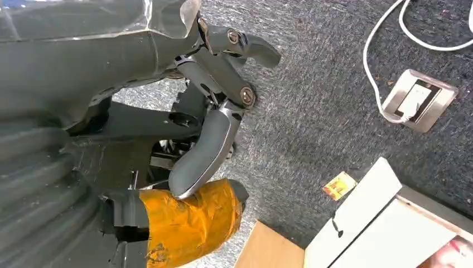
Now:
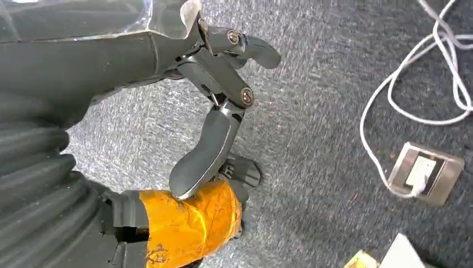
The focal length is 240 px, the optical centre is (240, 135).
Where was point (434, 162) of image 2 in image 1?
[429, 90]
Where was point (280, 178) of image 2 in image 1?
[274, 101]
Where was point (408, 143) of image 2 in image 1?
[408, 70]
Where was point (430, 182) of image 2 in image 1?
[421, 110]
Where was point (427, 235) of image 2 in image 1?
[406, 159]
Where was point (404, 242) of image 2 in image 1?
[384, 165]
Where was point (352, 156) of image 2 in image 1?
[350, 81]
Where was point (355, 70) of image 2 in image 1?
out of view
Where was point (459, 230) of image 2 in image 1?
[435, 155]
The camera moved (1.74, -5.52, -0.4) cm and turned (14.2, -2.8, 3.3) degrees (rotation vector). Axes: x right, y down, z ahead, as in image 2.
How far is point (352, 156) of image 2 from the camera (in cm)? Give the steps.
Match in image 1: (350, 81)
Lens distortion: small
Without the rotation = (350, 81) rotated by (-14.2, 2.8, -3.3) degrees = (360, 134)
Shift in y = 134 - 156 = -22 px
Pixels from centre = 134 - 135 = -1 px
Depth = (focal length * move down - pixels from centre * move ahead) / shift = (240 * (-5.52) - (-1) * (-0.4)) / (-22) = (-1324.8 - 0.4) / (-22) = -1325.2 / (-22) = 60.2 cm
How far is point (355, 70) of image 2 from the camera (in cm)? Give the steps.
Match in image 1: out of view, so can't triangulate
Estimated depth ~ 58.4 cm
